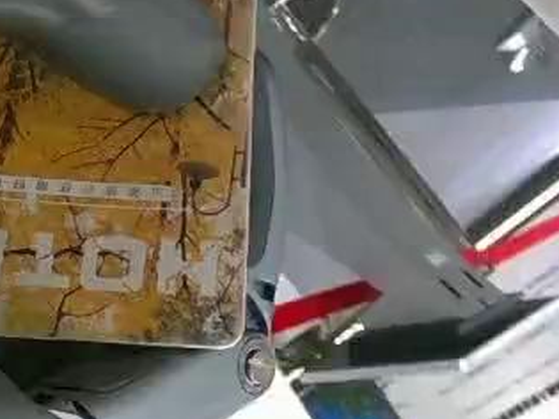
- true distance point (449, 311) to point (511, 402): 6.9 m.
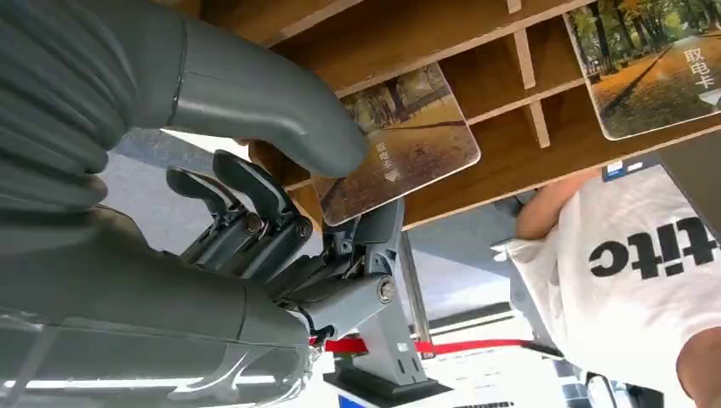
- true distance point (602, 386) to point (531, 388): 5.9 m.
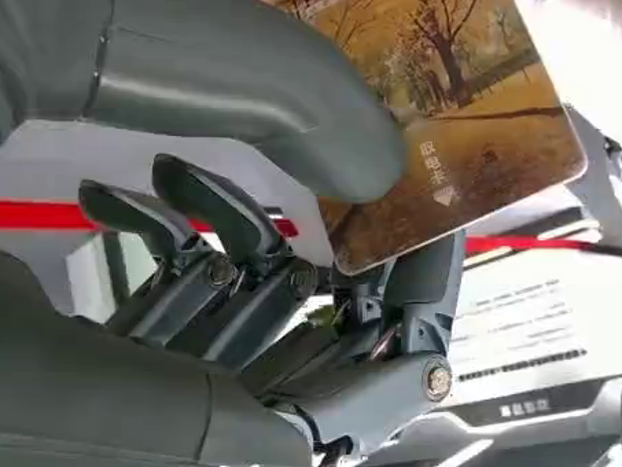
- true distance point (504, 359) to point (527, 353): 0.3 m.
